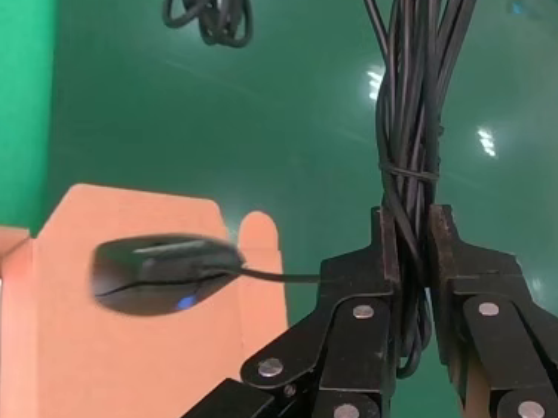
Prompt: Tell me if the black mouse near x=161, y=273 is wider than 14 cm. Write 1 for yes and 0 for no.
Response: 0

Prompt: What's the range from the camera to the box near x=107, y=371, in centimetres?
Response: Around 46.9 cm.

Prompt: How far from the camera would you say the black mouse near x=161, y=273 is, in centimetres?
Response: Around 51.9 cm.

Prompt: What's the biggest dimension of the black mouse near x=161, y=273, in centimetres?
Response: Around 12.3 cm.

